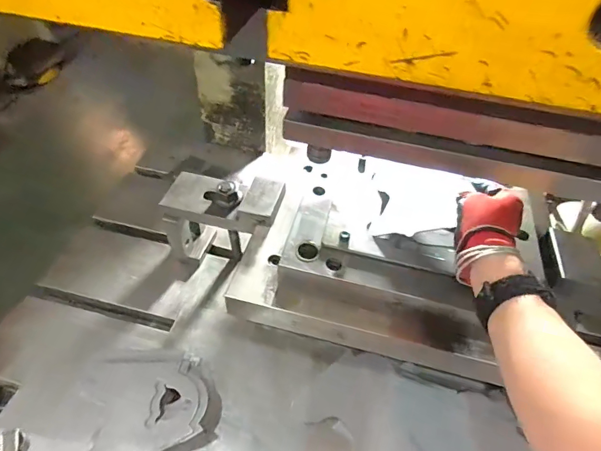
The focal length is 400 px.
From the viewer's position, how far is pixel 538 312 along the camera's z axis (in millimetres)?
323

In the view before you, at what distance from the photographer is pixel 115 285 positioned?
67.9cm

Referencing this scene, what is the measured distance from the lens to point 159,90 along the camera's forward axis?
2433 millimetres

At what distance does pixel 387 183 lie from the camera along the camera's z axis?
1.868ft

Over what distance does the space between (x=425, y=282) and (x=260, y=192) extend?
262 millimetres

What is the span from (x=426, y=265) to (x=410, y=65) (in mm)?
344

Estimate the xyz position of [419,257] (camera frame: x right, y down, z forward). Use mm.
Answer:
(146, 40, 491)

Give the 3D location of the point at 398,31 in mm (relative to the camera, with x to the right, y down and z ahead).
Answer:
(41, -82, 168)

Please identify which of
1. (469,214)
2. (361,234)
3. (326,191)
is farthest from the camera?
(326,191)

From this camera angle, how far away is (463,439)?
0.505m

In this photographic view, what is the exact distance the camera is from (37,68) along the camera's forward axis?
7.199 ft

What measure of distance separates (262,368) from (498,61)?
52.2 cm

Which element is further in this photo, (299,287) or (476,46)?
(299,287)

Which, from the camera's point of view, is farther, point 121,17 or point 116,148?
point 116,148

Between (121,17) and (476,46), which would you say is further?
(121,17)

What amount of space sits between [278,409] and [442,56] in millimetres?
506

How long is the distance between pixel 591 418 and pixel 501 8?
252 millimetres

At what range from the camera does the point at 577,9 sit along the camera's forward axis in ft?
0.488

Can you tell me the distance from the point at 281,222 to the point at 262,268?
8.7cm

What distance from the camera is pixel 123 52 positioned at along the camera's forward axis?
2.245 m

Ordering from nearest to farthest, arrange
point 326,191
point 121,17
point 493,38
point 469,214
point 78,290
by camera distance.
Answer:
point 493,38, point 121,17, point 469,214, point 326,191, point 78,290

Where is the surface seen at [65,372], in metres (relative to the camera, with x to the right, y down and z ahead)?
(-0.321, 0.201, 0.543)

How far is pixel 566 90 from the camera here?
16.9 centimetres
